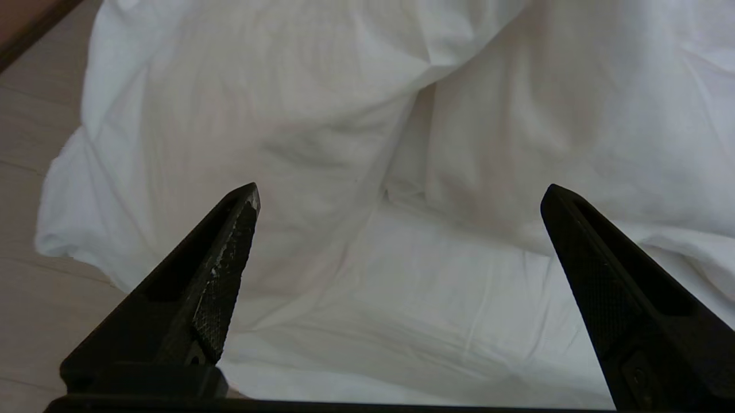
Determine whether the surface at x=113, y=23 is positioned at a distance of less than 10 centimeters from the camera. No.
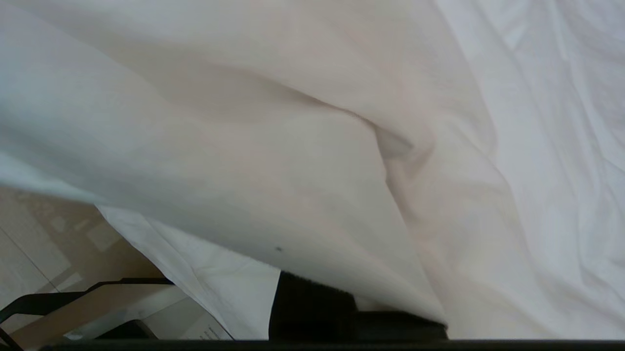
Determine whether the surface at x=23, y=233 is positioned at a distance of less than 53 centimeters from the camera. No.
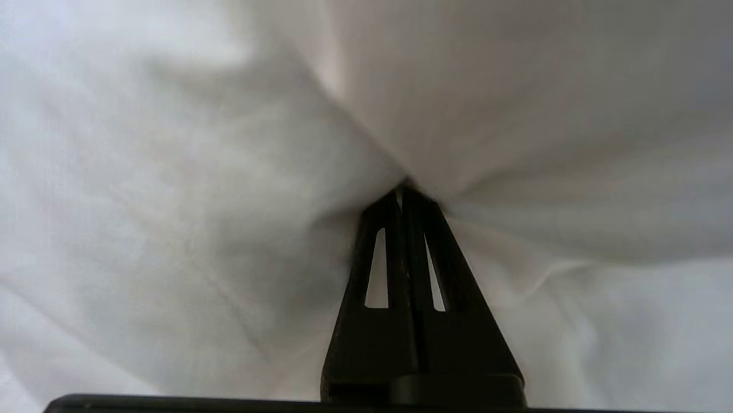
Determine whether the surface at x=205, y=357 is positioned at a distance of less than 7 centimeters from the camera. No.
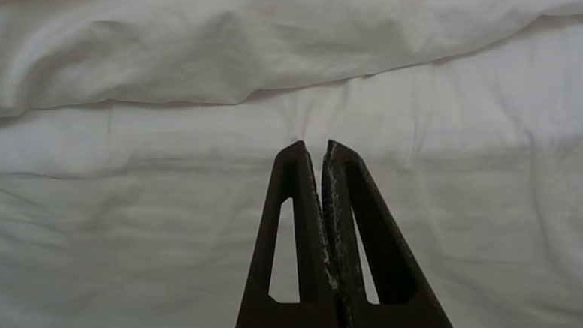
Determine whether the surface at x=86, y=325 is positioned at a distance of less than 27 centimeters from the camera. No.
